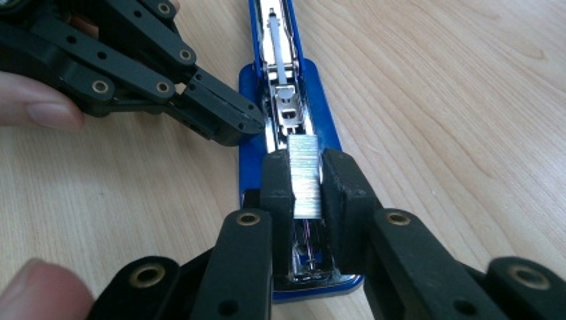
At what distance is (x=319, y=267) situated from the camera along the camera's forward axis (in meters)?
0.10

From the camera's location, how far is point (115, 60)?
0.360 ft

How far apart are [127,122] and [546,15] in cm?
29.7

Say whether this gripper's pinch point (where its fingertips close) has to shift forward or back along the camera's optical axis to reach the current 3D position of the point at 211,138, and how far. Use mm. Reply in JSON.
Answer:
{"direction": "forward", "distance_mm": 23}

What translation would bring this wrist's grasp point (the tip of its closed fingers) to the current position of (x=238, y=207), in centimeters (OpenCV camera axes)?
(-3.2, 1.6, 3.9)

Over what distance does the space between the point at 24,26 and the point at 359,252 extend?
0.430ft

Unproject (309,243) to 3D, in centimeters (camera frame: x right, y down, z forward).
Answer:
(1.0, 2.9, 10.3)

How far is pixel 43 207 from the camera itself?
6.04 inches

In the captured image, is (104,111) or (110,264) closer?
(104,111)

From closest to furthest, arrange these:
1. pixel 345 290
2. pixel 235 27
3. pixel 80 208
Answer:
1. pixel 345 290
2. pixel 80 208
3. pixel 235 27

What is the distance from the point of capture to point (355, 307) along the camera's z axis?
131 mm

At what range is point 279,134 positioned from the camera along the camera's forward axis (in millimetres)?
136

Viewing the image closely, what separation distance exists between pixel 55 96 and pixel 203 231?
84mm

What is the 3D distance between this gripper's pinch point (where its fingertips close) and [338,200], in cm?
3.5

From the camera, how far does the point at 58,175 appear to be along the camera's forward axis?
0.528 ft

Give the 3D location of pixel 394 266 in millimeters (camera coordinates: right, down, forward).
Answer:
(23, 21, 58)

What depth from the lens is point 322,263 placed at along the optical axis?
102mm

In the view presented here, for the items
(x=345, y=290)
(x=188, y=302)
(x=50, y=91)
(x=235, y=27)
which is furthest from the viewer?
(x=235, y=27)

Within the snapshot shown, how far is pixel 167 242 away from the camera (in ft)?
0.47

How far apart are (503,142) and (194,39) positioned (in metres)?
0.21

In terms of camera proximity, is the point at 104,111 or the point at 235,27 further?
the point at 235,27

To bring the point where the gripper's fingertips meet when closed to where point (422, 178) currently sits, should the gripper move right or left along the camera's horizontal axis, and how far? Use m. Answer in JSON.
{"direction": "right", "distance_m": 0.067}

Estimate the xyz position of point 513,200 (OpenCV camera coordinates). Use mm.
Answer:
(121, 21, 150)

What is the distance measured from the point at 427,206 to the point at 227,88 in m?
0.12

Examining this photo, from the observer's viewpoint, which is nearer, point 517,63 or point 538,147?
point 538,147

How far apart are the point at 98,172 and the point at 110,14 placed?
87 mm

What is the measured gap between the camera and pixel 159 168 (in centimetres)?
16.2
